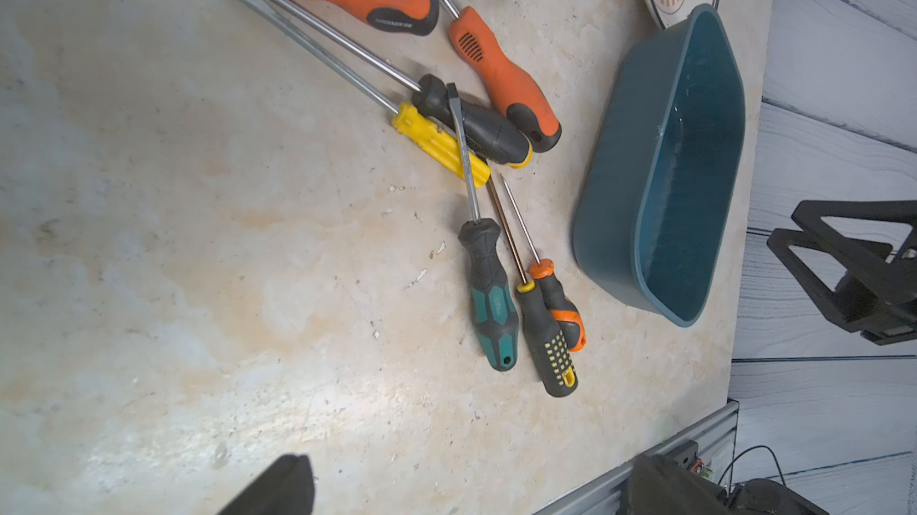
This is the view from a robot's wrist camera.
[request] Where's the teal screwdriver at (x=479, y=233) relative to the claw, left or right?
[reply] Right
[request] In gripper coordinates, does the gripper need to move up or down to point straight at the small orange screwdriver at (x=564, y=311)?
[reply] Down
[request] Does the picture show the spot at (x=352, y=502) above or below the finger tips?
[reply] Below
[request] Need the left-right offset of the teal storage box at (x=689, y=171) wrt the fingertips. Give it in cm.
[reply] Right: 23.8 centimetres
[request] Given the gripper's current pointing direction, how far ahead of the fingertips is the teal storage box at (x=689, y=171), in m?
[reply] 0.316 metres
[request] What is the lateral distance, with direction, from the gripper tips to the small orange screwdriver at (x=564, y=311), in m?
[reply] Right: 0.080 metres
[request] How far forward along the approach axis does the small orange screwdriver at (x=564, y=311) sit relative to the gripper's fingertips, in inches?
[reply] 6.7 inches
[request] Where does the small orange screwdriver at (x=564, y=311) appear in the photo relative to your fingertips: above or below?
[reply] Above
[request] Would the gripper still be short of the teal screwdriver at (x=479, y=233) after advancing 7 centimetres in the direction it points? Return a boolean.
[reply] True
